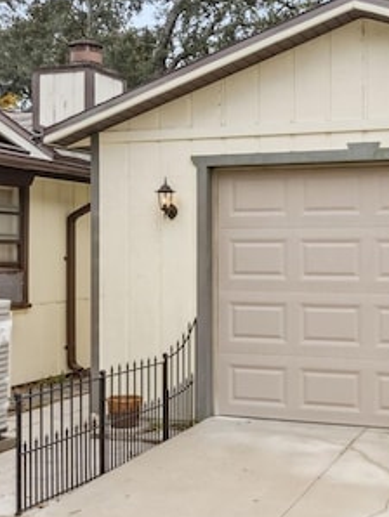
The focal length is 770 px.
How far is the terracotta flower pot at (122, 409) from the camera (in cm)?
663.7
